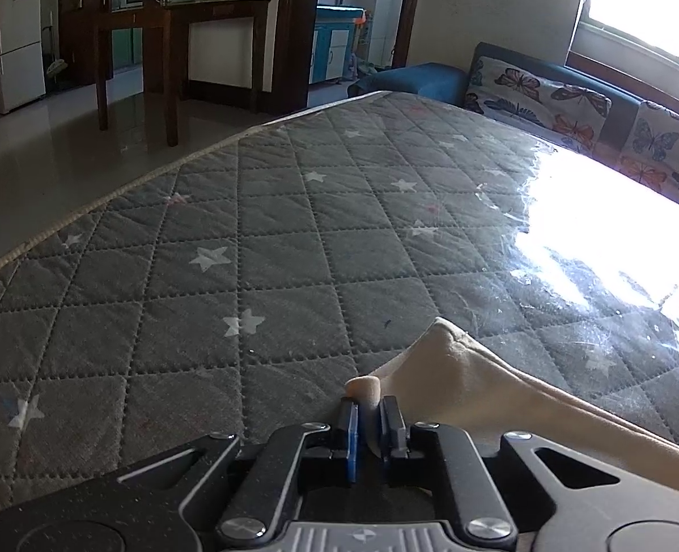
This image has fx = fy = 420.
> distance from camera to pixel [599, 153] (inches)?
59.3 in
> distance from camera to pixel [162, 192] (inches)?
12.2 in
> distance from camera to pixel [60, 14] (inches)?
120.3 in
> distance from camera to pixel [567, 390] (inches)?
7.4 in
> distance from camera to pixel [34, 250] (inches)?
9.5 in
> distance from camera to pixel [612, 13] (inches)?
71.5 in
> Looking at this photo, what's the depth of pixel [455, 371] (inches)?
6.6 in
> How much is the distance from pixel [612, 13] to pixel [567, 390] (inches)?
110.9 in
